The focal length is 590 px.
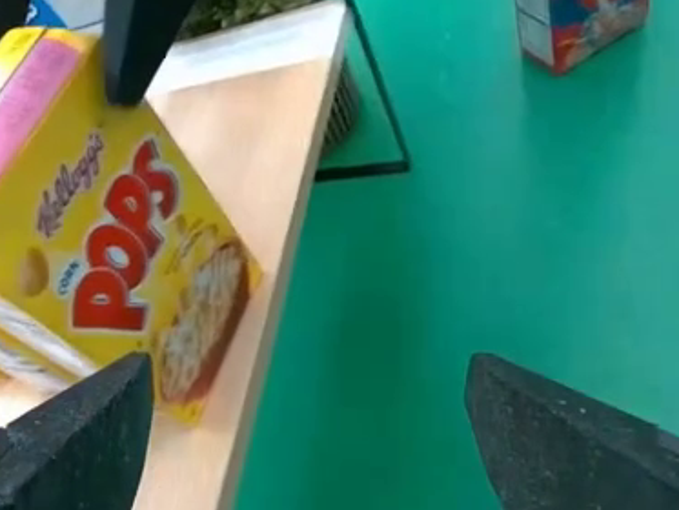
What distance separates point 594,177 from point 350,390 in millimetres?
203

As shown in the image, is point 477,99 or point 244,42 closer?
point 244,42

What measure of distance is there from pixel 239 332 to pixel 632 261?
241 mm

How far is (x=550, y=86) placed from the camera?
0.45m

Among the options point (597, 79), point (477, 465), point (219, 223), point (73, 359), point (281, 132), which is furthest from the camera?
point (597, 79)

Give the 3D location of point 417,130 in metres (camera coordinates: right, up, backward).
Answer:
(0.058, 0.095, -0.469)

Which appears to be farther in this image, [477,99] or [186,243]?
[477,99]

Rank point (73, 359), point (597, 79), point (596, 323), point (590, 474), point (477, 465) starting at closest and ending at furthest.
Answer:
point (590, 474)
point (73, 359)
point (477, 465)
point (596, 323)
point (597, 79)

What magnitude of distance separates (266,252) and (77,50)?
0.12 m

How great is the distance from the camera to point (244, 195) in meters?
0.27

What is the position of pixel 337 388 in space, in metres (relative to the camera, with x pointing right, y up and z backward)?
(-0.002, -0.083, -0.368)

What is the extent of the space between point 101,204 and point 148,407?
8.3 centimetres

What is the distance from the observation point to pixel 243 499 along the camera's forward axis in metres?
0.35

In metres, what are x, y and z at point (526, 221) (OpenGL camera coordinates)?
(0.117, 0.021, -0.393)

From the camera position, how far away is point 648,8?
460 mm

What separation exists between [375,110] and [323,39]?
6.96 inches

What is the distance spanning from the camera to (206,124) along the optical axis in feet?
1.03

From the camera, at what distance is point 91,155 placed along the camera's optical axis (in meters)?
0.16

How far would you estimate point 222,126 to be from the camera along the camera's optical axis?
30.9cm

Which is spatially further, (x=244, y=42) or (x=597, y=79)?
(x=597, y=79)

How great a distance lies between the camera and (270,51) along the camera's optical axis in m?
0.33

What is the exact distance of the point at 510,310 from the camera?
36.3 cm

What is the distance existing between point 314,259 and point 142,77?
0.28m
